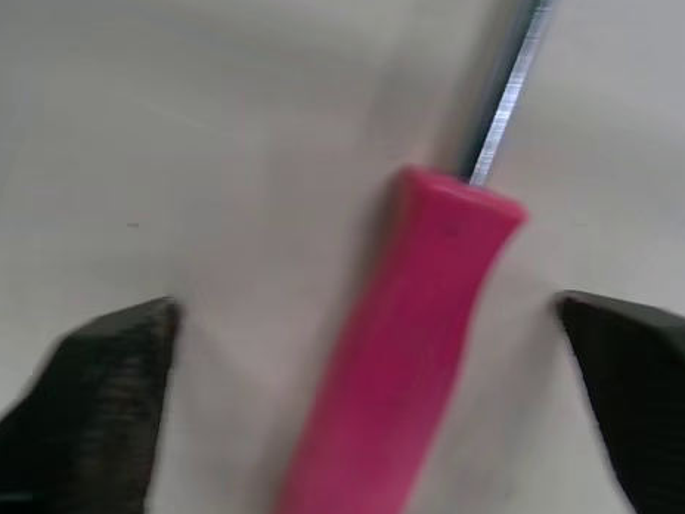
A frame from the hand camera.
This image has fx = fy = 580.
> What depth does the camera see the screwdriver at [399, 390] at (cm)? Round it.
10
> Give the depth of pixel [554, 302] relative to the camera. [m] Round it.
0.10
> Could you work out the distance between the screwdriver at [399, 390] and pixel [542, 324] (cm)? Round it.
3
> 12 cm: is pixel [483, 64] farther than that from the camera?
No.
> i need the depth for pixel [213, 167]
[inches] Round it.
4
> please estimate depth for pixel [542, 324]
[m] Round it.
0.10
